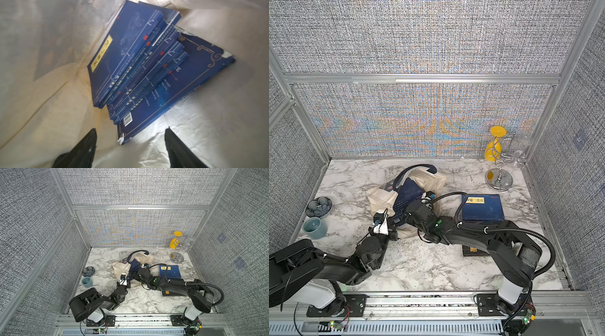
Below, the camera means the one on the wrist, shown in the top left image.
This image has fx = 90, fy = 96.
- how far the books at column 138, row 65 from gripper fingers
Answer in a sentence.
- The distance separating the books at column 138, row 65 from the fingertips is 4.2in.
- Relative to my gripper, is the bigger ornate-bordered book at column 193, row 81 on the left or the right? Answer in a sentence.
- With respect to the fingers, the bigger ornate-bordered book at column 193, row 81 is located on the right.
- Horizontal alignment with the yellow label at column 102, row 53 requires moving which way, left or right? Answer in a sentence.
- From the hand's current position, the yellow label at column 102, row 53 is to the left.
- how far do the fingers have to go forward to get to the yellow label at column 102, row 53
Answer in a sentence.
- Counting only the direction the gripper points, the yellow label at column 102, row 53 is ahead of the jaw tips by 6.7in.
